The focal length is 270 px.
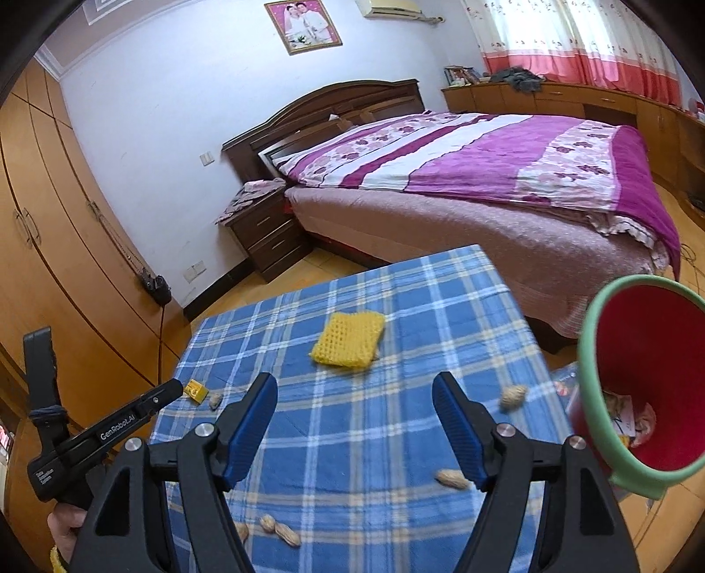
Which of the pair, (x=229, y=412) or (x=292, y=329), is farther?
(x=292, y=329)

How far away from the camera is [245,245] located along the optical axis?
5.253ft

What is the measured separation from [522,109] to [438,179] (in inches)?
92.81

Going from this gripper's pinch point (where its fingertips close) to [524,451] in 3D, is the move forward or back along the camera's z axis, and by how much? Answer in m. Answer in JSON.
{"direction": "back", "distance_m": 0.068}

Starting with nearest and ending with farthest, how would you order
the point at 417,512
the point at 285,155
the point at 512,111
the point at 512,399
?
the point at 417,512 → the point at 512,399 → the point at 285,155 → the point at 512,111

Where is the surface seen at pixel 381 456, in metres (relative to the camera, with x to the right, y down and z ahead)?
(0.026, 0.137, 0.219)

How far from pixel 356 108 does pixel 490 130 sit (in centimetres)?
128.8

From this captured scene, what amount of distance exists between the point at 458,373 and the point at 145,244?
2049mm

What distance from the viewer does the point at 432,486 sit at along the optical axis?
0.182 meters

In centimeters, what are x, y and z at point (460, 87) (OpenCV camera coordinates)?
(123.3, -253.5, 218.1)

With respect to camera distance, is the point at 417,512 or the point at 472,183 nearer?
the point at 417,512

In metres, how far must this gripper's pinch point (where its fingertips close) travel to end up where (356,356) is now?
0.170

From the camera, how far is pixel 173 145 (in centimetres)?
132.1

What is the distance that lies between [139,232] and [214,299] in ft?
2.637

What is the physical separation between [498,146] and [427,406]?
47.03 inches

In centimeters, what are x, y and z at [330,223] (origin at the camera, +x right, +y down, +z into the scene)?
(-12.4, -43.8, 137.6)

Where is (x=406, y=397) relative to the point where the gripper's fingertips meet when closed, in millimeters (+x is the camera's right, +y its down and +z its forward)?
(52, 54, 128)

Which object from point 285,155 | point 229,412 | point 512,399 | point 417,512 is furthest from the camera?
point 285,155

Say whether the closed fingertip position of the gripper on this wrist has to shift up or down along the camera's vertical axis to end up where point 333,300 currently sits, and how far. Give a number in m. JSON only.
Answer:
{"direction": "up", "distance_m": 0.045}

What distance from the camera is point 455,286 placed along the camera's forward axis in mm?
347

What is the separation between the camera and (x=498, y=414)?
206 mm

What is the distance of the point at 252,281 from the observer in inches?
74.76

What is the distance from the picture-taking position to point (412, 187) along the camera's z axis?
2.902 feet

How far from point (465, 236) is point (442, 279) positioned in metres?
0.424

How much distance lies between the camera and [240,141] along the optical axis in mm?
1561

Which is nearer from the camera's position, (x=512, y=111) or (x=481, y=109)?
(x=512, y=111)

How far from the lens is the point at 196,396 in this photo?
343 mm
